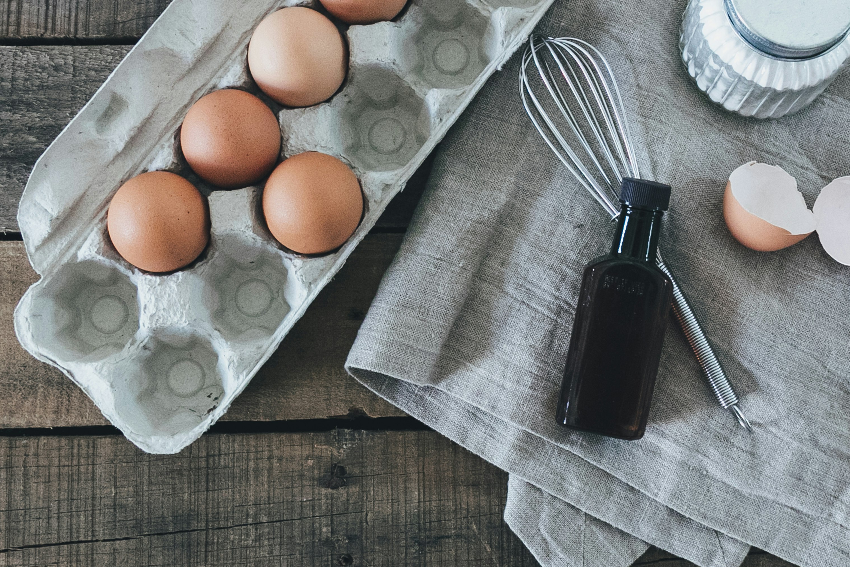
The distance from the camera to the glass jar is 43.9 centimetres.
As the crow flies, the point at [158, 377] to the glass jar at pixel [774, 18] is 32.0 centimetres.
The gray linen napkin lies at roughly 48.5 centimetres from the camera.
